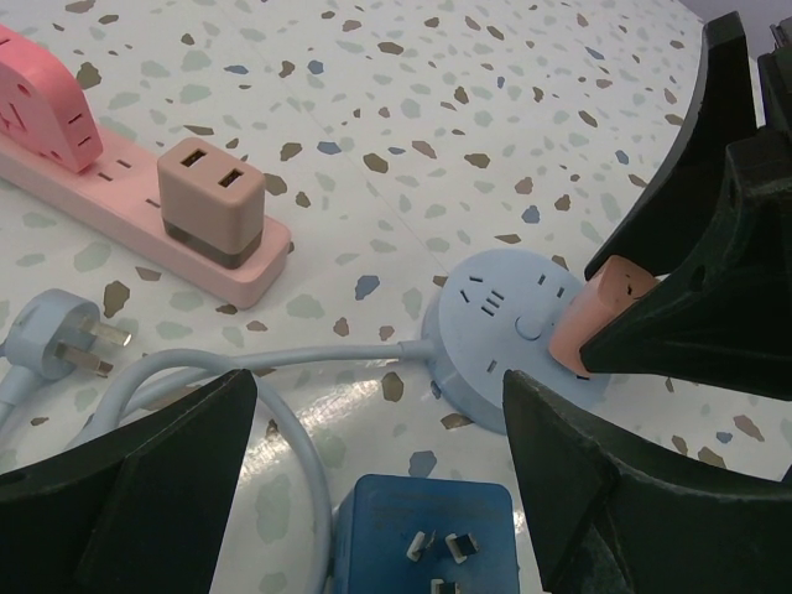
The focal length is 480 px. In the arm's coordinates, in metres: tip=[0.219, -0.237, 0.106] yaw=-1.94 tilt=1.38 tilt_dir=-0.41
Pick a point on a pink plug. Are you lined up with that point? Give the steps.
Pink plug: at (620, 284)
Where the gripper would land if lowered vertically: (342, 453)
Offset right in the image ≈ 0.112 m
Offset up in the image ≈ 0.062 m
Image right, in the arm's axes = (cos(yaw), sin(yaw)) = (cos(-1.94), sin(-1.94)) = (-0.361, -0.933)
Image up, in the arm's axes = (-sin(yaw), cos(yaw)) = (0.933, -0.361)
Move = offset right * image right + offset up * image up = 0.112 * (-0.361, -0.933) + 0.062 * (0.933, -0.361) = (0.017, -0.127) m
Goal = tip + move = (0.219, -0.237) + (0.017, -0.127) = (0.236, -0.364) m
Distance to move = sqrt(0.017^2 + (-0.127)^2) = 0.128 m
Lined up (within 0.02 m)? 0.128 >= 0.02, so no
